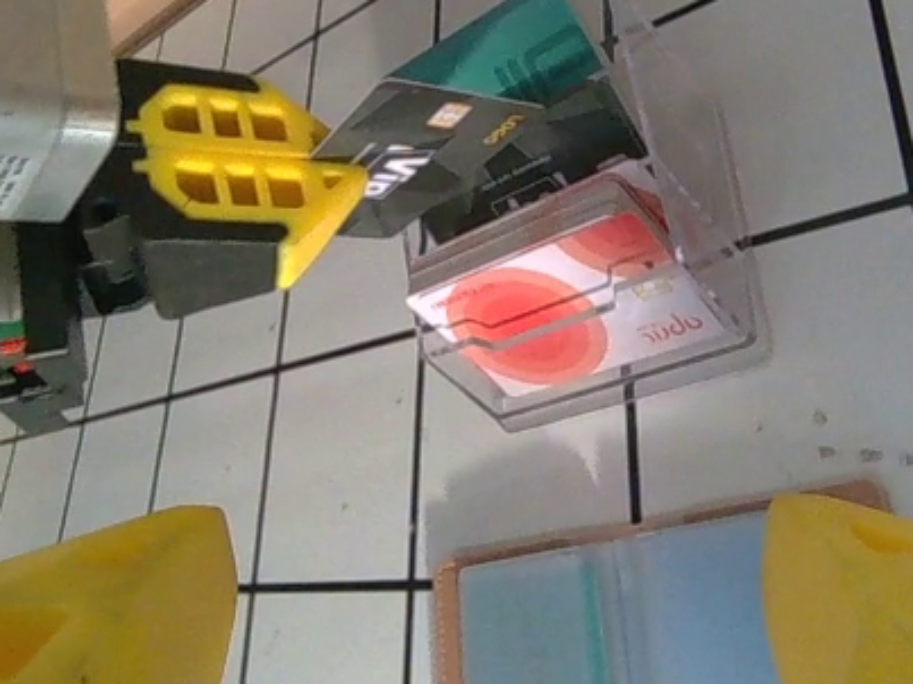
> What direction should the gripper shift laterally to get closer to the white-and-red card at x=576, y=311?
right
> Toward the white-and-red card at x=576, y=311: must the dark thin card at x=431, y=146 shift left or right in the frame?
right
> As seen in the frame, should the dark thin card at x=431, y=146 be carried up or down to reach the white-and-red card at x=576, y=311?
down
